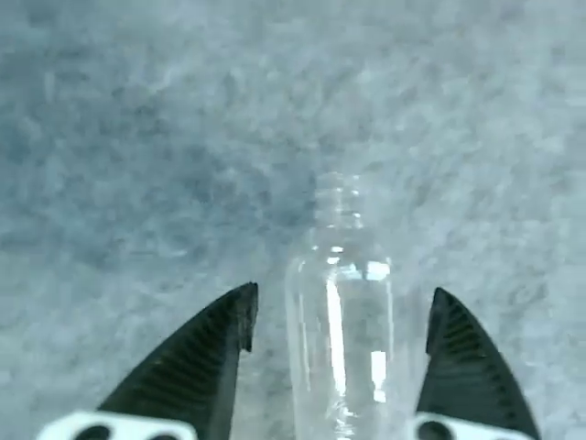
> So how far away from us is the spot at <163, 239> in this picture? [centimeters] Tell me briefly.
The spot at <163, 239> sits 13.7 centimetres from the camera.
> So how far away from us is the spot at <94, 175> in this picture? [centimeters] Tell me briefly.
The spot at <94, 175> sits 13.0 centimetres from the camera.
> So how far away from us is the spot at <536, 278> in this picture? [centimeters] Tell me briefly.
The spot at <536, 278> sits 15.7 centimetres from the camera.
> So how far away from us is the spot at <568, 224> in this picture? [centimeters] Tell me briefly.
The spot at <568, 224> sits 15.5 centimetres from the camera.
> So how far away from us is the spot at <515, 122> in this picture? [centimeters] Tell me briefly.
The spot at <515, 122> sits 14.5 centimetres from the camera.
> So how far away from us is the spot at <297, 277> in this picture? [centimeters] Tell me briefly.
The spot at <297, 277> sits 14.5 centimetres from the camera.
> What's the camera depth reading for the spot at <111, 319>? [centimeters] Use a full sentence.
From the viewpoint of this photo, the spot at <111, 319> is 14.0 centimetres away.
> Now find how far the spot at <111, 319> is from the spot at <163, 239>. [centimeters] Use a full sentence.
The direct distance between the spot at <163, 239> and the spot at <111, 319> works out to 3.3 centimetres.
